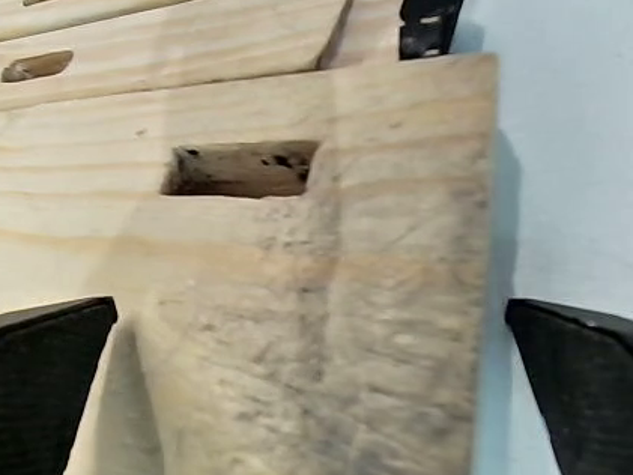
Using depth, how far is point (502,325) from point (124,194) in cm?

9.5cm

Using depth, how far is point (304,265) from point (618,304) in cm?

6.6cm

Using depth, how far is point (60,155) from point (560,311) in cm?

12.6cm

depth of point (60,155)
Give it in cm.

12.6cm

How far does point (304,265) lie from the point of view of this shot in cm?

9.3cm

